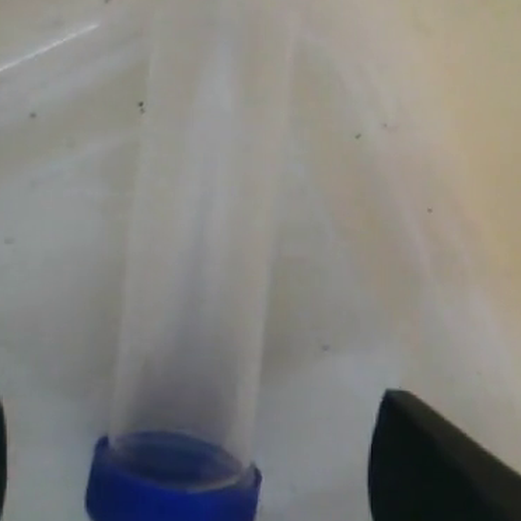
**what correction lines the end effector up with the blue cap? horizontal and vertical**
0.6 centimetres left, 1.2 centimetres down

